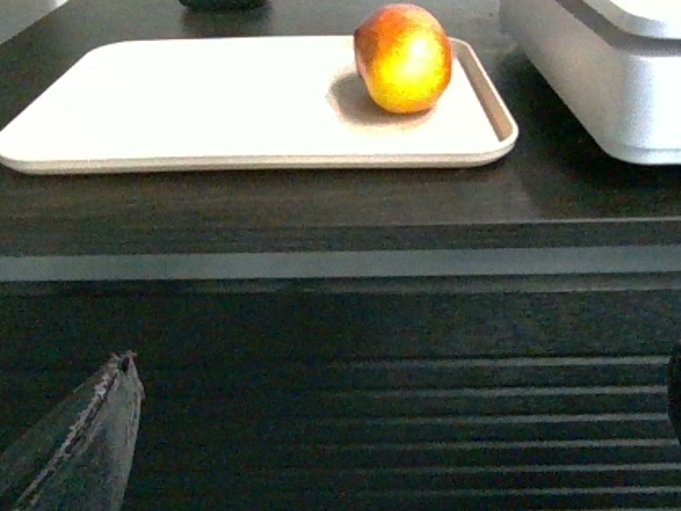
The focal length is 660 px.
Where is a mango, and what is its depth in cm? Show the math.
Location: (404, 59)
Edge pixels: (355, 59), (453, 59)
Size in the image = 453 - 355 = 98 px
True size ~ 6.4 cm
Depth = focal length * true size / size in the image = 660 * 6.4 / 98 = 43.1 cm
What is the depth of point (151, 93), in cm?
48.1
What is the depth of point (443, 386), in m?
0.369
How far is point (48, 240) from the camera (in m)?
0.335
